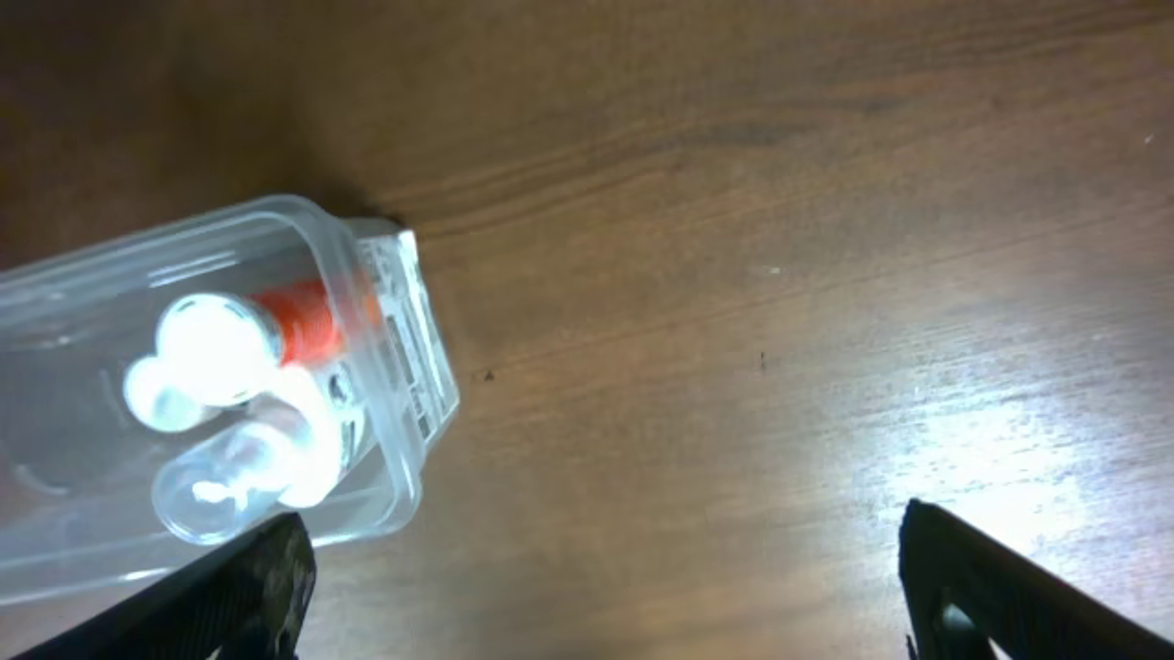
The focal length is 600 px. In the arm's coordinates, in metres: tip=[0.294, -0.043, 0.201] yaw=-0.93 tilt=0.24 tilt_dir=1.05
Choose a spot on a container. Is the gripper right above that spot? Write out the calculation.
Container: at (55, 406)
Spot straight below the gripper: (625, 311)
Offset right in the image ≈ -0.337 m
Offset up in the image ≈ -0.067 m
Image right, in the arm's axes = (cos(yaw), sin(yaw)) = (cos(-0.93), sin(-0.93)) = (0.598, -0.802)
Image up, in the arm's axes = (-sin(yaw), cos(yaw)) = (0.802, 0.598)
Move = offset right × image right + offset up × image up = -0.337 × (0.598, -0.802) + (-0.067) × (0.802, 0.598) = (-0.255, 0.230) m
Goal = tip + move = (0.294, -0.043) + (-0.255, 0.230) = (0.039, 0.187) m
Length of the move = √((-0.255)² + 0.230²) = 0.343 m
Lined up (within 0.02 m)? 0.343 ≥ 0.02, so no
